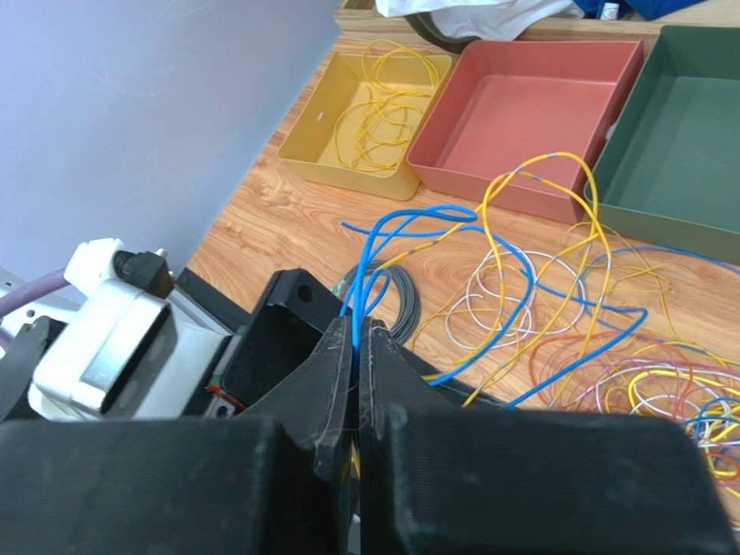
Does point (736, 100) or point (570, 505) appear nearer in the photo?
point (570, 505)

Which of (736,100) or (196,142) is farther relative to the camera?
(196,142)

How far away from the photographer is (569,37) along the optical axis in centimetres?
56.2

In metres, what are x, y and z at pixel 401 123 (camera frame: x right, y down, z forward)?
(0.043, -0.213, 0.688)

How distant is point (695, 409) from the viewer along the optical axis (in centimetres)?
39.9

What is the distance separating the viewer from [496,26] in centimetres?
58.8

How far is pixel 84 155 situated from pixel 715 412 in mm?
785

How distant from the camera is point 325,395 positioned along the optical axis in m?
0.088

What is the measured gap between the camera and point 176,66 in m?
0.725

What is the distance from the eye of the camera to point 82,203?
707 mm

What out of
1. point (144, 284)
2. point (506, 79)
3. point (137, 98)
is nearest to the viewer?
point (144, 284)

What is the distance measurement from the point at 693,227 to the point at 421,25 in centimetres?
37.3

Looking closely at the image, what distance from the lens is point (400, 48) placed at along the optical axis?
74.9 centimetres

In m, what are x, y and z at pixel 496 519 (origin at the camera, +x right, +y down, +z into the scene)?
(0.008, 0.015, 0.030)

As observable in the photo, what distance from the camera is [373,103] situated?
2.394ft

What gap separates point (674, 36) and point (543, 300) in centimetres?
28.5

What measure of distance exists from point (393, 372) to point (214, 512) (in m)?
0.071
